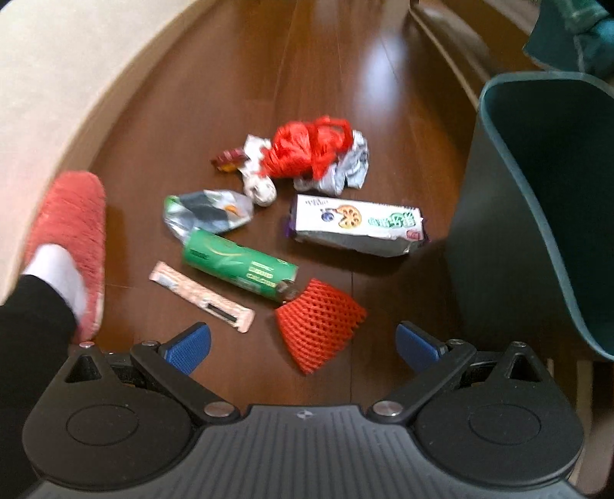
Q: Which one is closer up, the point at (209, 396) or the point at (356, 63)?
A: The point at (209, 396).
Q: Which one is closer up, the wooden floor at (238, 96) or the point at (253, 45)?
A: The wooden floor at (238, 96).
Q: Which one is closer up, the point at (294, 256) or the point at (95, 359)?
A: The point at (95, 359).
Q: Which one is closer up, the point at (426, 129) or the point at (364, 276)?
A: The point at (364, 276).
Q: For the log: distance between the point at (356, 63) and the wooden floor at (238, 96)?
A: Approximately 0.297 m.
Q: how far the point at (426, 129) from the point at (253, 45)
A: Approximately 0.462 m.
